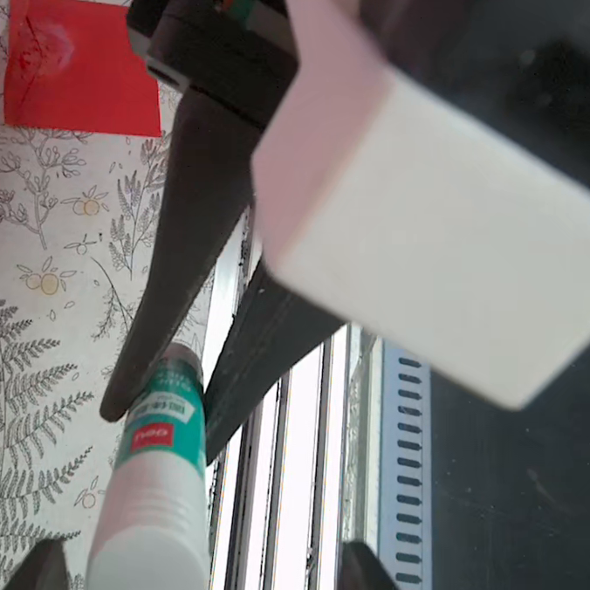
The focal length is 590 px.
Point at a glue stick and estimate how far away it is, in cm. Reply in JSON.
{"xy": [147, 560], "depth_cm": 9.6}
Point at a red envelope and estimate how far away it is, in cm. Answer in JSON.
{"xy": [78, 80], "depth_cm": 43.2}
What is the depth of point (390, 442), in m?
0.402
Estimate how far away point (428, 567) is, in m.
0.378
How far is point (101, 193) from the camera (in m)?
0.410
